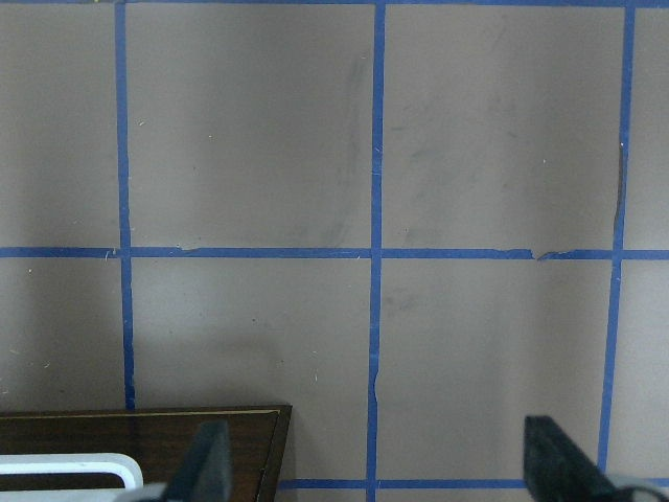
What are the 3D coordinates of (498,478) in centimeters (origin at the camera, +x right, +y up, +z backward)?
(16.6, -23.1, -49.6)

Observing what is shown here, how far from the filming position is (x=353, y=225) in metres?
0.467

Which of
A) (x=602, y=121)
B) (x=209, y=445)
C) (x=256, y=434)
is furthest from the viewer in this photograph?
(x=602, y=121)

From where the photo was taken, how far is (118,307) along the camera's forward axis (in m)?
0.473

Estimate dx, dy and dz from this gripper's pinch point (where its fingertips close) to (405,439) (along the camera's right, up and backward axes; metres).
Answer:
(0.058, -0.131, -0.330)

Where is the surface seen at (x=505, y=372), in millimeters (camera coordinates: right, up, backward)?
(169, -120, -484)

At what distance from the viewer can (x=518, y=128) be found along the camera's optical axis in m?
0.459

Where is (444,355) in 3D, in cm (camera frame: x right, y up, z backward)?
(10.8, -10.1, -48.1)

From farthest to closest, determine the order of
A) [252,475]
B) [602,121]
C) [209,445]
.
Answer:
[602,121], [252,475], [209,445]

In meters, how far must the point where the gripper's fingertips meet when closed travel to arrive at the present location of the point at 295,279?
0.317

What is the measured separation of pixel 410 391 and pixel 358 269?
134mm

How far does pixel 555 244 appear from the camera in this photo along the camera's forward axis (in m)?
0.471

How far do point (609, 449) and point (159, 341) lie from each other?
1.534 ft

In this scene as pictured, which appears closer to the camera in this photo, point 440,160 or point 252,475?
point 252,475

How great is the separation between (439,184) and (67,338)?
392 millimetres

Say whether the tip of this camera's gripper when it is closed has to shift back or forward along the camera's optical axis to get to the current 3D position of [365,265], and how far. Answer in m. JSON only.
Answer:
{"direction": "forward", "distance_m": 0.311}

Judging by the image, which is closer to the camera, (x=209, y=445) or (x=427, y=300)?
(x=209, y=445)

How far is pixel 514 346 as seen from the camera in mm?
481

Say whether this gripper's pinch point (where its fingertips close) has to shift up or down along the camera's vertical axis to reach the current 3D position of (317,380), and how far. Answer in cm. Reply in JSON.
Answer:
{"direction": "down", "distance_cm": 6.9}

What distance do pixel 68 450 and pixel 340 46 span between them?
43.1cm

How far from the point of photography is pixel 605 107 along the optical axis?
457 mm

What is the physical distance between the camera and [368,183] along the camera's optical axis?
1.519 feet

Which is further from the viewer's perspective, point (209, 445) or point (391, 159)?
point (391, 159)

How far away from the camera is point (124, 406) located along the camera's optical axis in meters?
0.483

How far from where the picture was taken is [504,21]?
448mm

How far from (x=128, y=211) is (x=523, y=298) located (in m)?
0.392

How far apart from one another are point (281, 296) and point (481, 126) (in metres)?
0.250
